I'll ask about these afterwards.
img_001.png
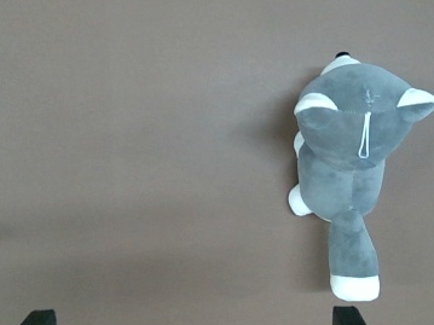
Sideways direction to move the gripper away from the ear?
Left.
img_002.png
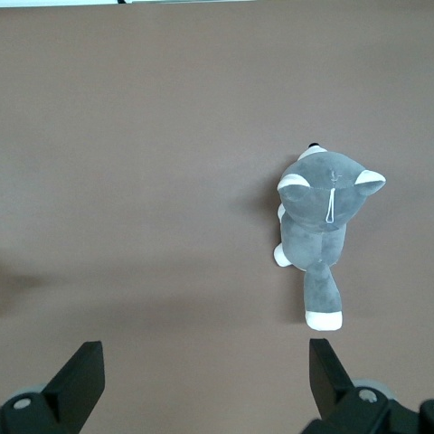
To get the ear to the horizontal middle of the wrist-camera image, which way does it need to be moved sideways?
Left.
